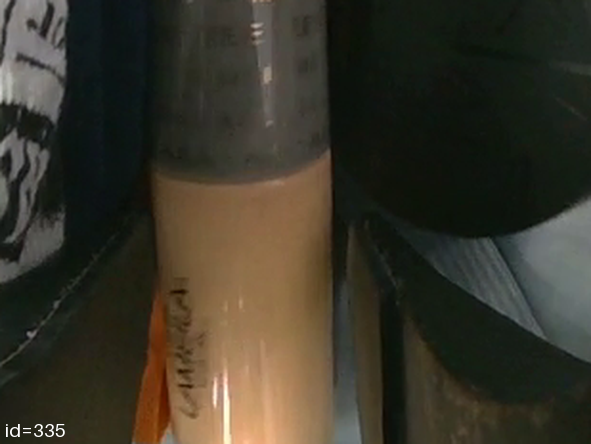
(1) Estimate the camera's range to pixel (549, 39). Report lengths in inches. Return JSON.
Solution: {"estimate_in": 4.5}
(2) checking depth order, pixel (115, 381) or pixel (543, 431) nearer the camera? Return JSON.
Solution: {"estimate": "pixel (543, 431)"}
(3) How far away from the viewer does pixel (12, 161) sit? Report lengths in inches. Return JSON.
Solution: {"estimate_in": 3.6}
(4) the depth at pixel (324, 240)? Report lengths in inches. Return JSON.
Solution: {"estimate_in": 5.3}
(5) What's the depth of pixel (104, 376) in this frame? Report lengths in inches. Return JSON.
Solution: {"estimate_in": 4.4}
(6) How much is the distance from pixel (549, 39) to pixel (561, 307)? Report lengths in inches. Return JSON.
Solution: {"estimate_in": 2.3}
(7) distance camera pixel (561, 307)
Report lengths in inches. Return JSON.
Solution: {"estimate_in": 6.0}
